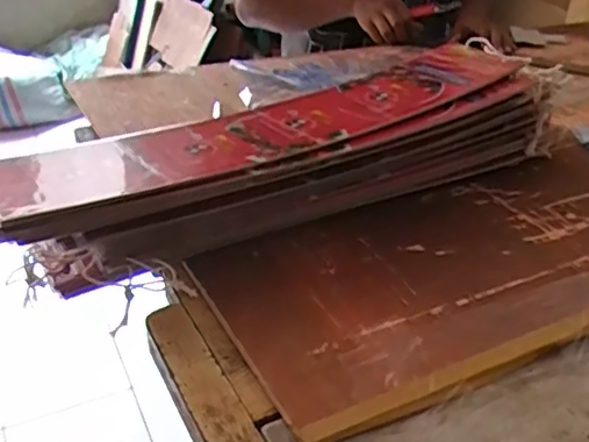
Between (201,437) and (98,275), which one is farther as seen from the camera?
(98,275)

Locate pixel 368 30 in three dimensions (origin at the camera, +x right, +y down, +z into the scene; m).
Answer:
(0.152, -0.388, 1.326)

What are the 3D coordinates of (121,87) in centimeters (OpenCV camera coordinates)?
(-28.3, -21.7, 106.9)

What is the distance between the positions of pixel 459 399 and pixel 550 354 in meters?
0.096

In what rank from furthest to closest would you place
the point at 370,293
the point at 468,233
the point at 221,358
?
the point at 468,233
the point at 370,293
the point at 221,358

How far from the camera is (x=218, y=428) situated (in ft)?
1.481

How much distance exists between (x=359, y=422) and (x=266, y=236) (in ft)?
0.778

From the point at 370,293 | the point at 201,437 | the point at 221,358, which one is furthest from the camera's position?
the point at 370,293

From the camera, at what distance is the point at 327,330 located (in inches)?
20.35

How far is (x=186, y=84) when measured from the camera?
1.067 meters

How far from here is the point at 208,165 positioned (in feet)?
1.930

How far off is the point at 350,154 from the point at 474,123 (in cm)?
18.4

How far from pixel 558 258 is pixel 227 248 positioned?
0.318 metres

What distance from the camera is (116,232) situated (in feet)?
1.664

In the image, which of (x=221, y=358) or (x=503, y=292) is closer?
(x=221, y=358)

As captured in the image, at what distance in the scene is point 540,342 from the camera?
1.699ft

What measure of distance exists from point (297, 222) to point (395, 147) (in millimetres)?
125

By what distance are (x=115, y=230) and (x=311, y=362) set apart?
0.181m

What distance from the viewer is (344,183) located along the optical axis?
64.3 centimetres

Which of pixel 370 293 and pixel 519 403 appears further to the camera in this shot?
pixel 370 293

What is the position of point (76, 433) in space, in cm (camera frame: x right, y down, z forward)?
(-53.5, 51.9, 160.6)

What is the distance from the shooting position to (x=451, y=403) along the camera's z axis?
0.466 m

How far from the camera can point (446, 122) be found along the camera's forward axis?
68.5cm
